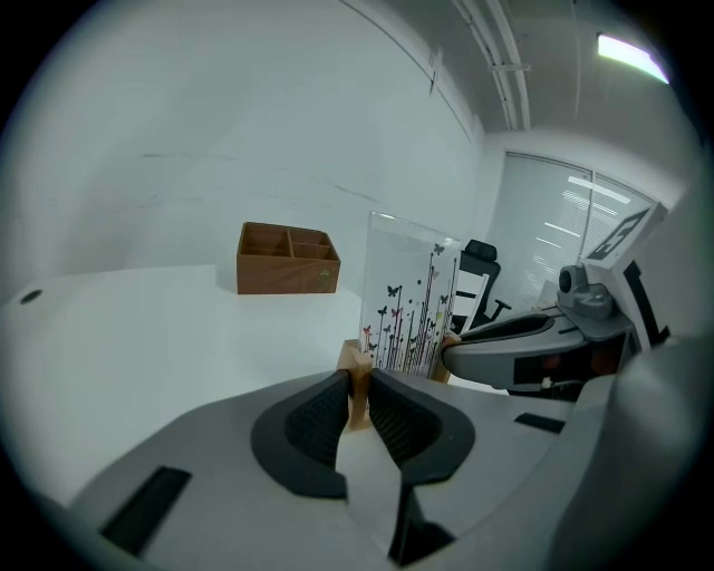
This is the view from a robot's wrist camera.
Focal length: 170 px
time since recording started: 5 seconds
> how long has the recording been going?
it's been going for 5 seconds.
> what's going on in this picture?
a gripper is holding the wooden edge of a clear holder decorated with butterflies and flower stems, with another gripper at its other side and a brown wooden organizer on a white table behind.
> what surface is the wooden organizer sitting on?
a white table
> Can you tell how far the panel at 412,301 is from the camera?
About 11.3 centimetres.
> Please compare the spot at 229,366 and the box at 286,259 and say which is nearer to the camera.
The spot at 229,366.
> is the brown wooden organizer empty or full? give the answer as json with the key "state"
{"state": "empty"}
